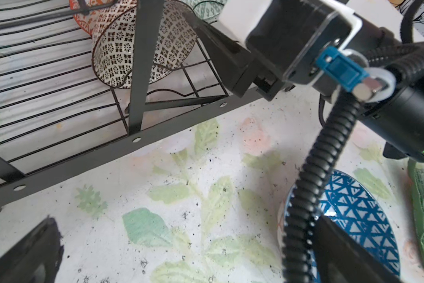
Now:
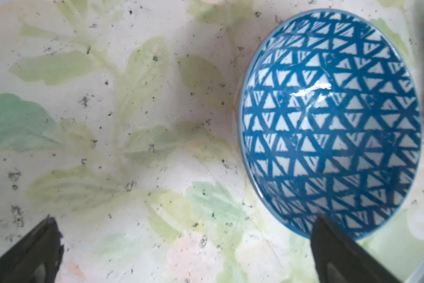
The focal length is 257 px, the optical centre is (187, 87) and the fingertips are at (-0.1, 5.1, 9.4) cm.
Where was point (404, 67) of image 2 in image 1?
[377, 204]
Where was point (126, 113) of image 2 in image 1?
[208, 225]
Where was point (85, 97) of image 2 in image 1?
[185, 212]
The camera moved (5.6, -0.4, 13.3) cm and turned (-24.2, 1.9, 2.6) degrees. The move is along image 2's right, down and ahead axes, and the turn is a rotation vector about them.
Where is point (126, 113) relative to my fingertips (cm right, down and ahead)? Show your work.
Match in image 1: (208, 225)
Lens distortion: small
With the camera's turn undone = (208, 225) rotated by (24.2, -1.9, -2.6) degrees = (201, 104)
Parallax in x = 201 - 126 = 75 px
Pixels from centre = 201 - 187 = 14 px
Depth = (focal length * move right - pixels from centre * move ahead) / parallax = (257 * 5.6 - 14 * 13.3) / 75 = (1439.2 - 186.2) / 75 = 1253 / 75 = 16.7 cm
Right of the camera = (x - centre x) * depth / focal length = (126 - 187) * 16.7 / 257 = -4.0 cm
Down from the camera = (y - centre y) * depth / focal length = (113 - 87) * 16.7 / 257 = 1.7 cm
From the fingertips = (right, down, depth) - fingertips = (-4.0, 1.7, 16.7) - (-0.1, 5.1, 9.4) = (-3.9, -3.4, 7.3) cm
Would the fingertips close on that exact spot? no
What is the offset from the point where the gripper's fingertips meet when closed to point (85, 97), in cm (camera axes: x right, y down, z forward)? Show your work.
Match in image 1: (185, 212)
Lens distortion: small
With the camera's turn undone = (185, 212) rotated by (24.2, -1.9, -2.6) degrees = (180, 95)
Parallax in x = 180 - 85 = 95 px
Pixels from centre = 180 - 187 = -7 px
Depth = (focal length * move right - pixels from centre * move ahead) / parallax = (257 * 5.6 - (-7) * 13.3) / 95 = (1439.2 - (-93.1)) / 95 = 1532.3 / 95 = 16.1 cm
Right of the camera = (x - centre x) * depth / focal length = (85 - 187) * 16.1 / 257 = -6.4 cm
Down from the camera = (y - centre y) * depth / focal length = (97 - 87) * 16.1 / 257 = 0.6 cm
From the fingertips = (right, down, depth) - fingertips = (-6.4, 0.6, 16.1) - (-0.1, 5.1, 9.4) = (-6.3, -4.5, 6.7) cm
Would the fingertips close on that exact spot? no
